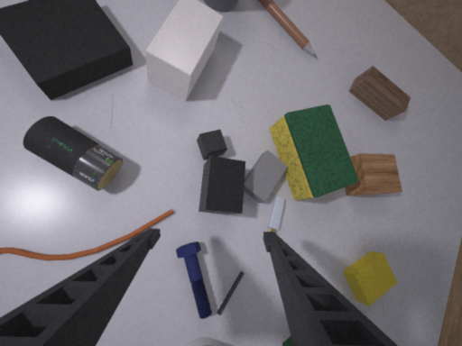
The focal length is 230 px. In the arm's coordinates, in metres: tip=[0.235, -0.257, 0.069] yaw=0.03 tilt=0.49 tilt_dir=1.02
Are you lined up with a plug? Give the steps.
Plug: at (275, 213)
Spot straight below the gripper: (193, 229)
Offset right in the picture ≈ 0.084 m
Offset up in the picture ≈ 0.019 m
Picture right, in the arm's axes = (cos(yaw), sin(yaw)) = (cos(0.03), sin(0.03)) = (1.000, 0.030)
Picture up, in the arm's axes = (-sin(yaw), cos(yaw)) = (-0.030, 1.000)
Move = offset right × picture right + offset up × picture up = 0.084 × (1.000, 0.030) + 0.019 × (-0.030, 1.000) = (0.083, 0.022) m
New position = tip + move = (0.235, -0.257) + (0.083, 0.022) = (0.318, -0.235) m
Length of the move = √(0.083² + 0.022²) = 0.086 m
Lined up (within 0.02 m)? 0.086 ≥ 0.02, so no
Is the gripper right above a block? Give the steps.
Block: at (222, 186)
Spot straight below the gripper: (193, 229)
Offset right in the picture ≈ 0.018 m
Offset up in the picture ≈ 0.038 m
Picture right, in the arm's axes = (cos(yaw), sin(yaw)) = (cos(0.03), sin(0.03)) = (1.000, 0.030)
Picture up, in the arm's axes = (-sin(yaw), cos(yaw)) = (-0.030, 1.000)
Move = offset right × picture right + offset up × picture up = 0.018 × (1.000, 0.030) + 0.038 × (-0.030, 1.000) = (0.017, 0.039) m
New position = tip + move = (0.235, -0.257) + (0.017, 0.039) = (0.252, -0.218) m
Length of the move = √(0.017² + 0.039²) = 0.043 m
Lined up (within 0.02 m)? 0.043 ≥ 0.02, so no
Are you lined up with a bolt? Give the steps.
Bolt: at (196, 277)
Spot straight below the gripper: (193, 229)
Offset right in the picture ≈ 0.003 m
Offset up in the picture ≈ -0.038 m
Picture right, in the arm's axes = (cos(yaw), sin(yaw)) = (cos(0.03), sin(0.03)) = (1.000, 0.030)
Picture up, in the arm's axes = (-sin(yaw), cos(yaw)) = (-0.030, 1.000)
Move = offset right × picture right + offset up × picture up = 0.003 × (1.000, 0.030) + (-0.038) × (-0.030, 1.000) = (0.004, -0.038) m
New position = tip + move = (0.235, -0.257) + (0.004, -0.038) = (0.239, -0.295) m
Length of the move = √(0.004² + (-0.038)²) = 0.038 m
Lined up (within 0.02 m)? 0.038 ≥ 0.02, so no
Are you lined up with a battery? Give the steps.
Battery: at (72, 152)
Spot straight below the gripper: (193, 229)
Offset right in the picture ≈ -0.098 m
Offset up in the picture ≈ 0.056 m
Picture right, in the arm's axes = (cos(yaw), sin(yaw)) = (cos(0.03), sin(0.03)) = (1.000, 0.030)
Picture up, in the arm's axes = (-sin(yaw), cos(yaw)) = (-0.030, 1.000)
Move = offset right × picture right + offset up × picture up = -0.098 × (1.000, 0.030) + 0.056 × (-0.030, 1.000) = (-0.100, 0.053) m
New position = tip + move = (0.235, -0.257) + (-0.100, 0.053) = (0.135, -0.204) m
Length of the move = √((-0.100)² + 0.053²) = 0.113 m
Lined up (within 0.02 m)? 0.113 ≥ 0.02, so no
